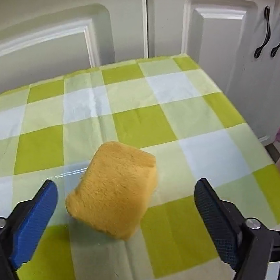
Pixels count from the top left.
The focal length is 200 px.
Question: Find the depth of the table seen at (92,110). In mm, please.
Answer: 233

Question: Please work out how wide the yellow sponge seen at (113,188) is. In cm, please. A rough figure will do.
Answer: 5

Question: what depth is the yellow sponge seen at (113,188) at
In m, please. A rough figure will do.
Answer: 0.13

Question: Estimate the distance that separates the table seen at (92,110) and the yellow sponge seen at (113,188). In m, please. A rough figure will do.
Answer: 0.12

